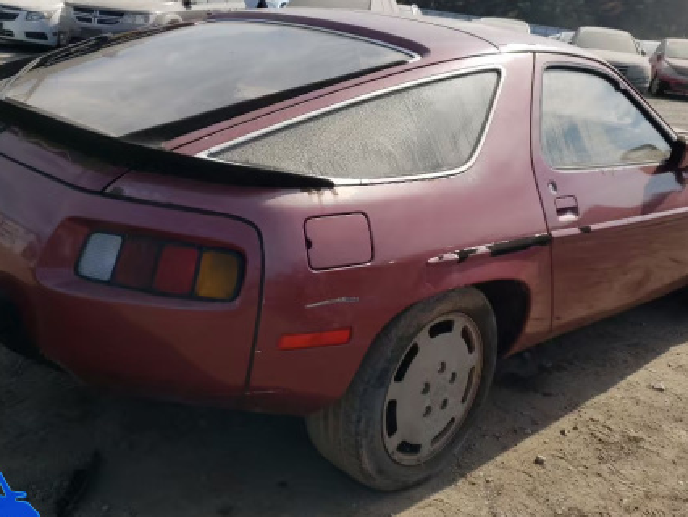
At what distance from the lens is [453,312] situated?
9.20 ft

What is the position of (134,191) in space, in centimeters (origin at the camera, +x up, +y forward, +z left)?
(18, 228, 56)

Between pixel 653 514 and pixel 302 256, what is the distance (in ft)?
5.20

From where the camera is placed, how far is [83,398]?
322cm

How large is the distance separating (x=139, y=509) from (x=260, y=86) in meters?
1.39

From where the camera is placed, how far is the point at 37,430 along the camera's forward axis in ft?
9.79

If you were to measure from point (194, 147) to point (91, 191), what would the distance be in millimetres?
308

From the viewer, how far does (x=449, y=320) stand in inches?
112

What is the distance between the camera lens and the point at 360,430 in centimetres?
264

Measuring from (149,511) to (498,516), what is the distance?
1.12 meters

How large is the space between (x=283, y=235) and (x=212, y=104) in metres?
0.64

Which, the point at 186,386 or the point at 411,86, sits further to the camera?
the point at 411,86

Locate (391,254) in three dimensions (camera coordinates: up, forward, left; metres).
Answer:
(0.01, 2.50, -0.14)

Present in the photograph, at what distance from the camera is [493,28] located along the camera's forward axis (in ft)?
11.9

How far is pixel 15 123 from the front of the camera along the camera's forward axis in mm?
2667

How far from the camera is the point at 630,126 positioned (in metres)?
3.77

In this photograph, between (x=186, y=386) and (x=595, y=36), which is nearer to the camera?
(x=186, y=386)

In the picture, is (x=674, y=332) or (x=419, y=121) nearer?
(x=419, y=121)

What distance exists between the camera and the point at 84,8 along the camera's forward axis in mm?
13351

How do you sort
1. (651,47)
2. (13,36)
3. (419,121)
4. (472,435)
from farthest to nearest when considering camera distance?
(651,47), (13,36), (472,435), (419,121)

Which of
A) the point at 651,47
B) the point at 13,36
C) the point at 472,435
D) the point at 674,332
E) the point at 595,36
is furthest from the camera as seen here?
the point at 651,47

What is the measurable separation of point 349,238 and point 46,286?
841 mm

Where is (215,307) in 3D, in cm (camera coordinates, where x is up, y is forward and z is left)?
(-13, 226, 34)
